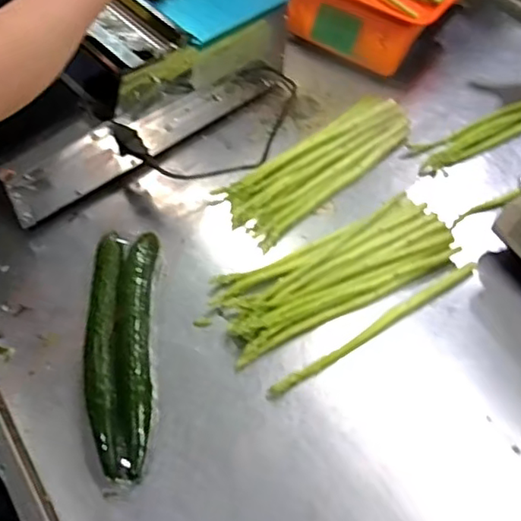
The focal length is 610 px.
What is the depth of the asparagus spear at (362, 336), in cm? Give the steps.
Edges: (267, 396), (475, 264)
Actual size ≈ 29.1 cm
Size in pixels = √((475 − 267)² + (396 − 264)²) = 246 px
Distance = focal length × actual size / size in pixels = 610 × 29.1 / 246 = 72.2 cm
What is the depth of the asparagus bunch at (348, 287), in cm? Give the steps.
Edges: (227, 331), (444, 223)
Actual size ≈ 30.2 cm
Size in pixels = √((444 − 227)² + (331 − 223)²) = 242 px
Distance = focal length × actual size / size in pixels = 610 × 30.2 / 242 = 76.1 cm
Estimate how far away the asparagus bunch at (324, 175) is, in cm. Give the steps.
Edges: (233, 226), (408, 117)
Actual size ≈ 29.3 cm
Size in pixels = √((408 − 233)² + (226 − 117)²) = 206 px
Distance = focal length × actual size / size in pixels = 610 × 29.3 / 206 = 86.8 cm
